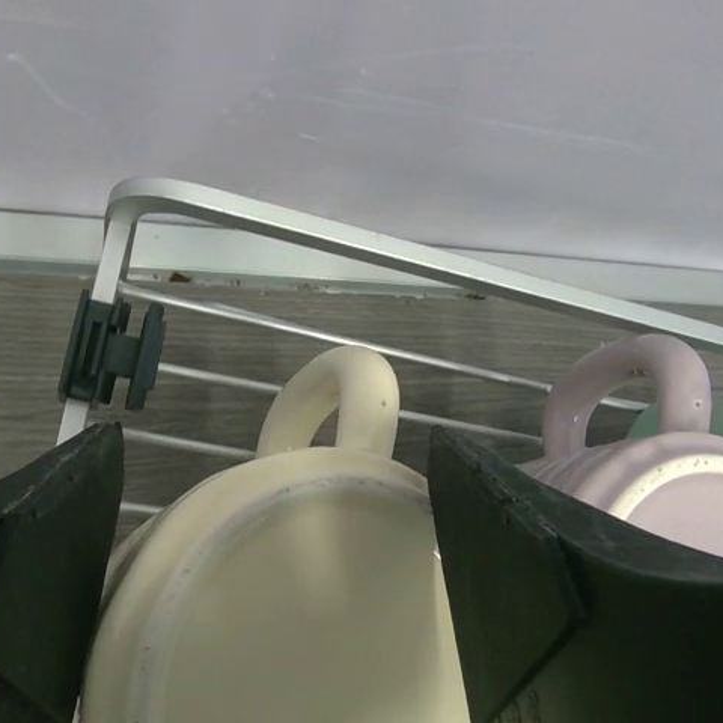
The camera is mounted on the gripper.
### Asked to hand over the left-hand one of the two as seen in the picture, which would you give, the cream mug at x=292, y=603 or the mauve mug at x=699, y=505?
the cream mug

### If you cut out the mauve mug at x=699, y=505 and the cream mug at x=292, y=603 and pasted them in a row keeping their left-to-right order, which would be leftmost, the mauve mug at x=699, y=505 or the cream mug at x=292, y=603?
the cream mug

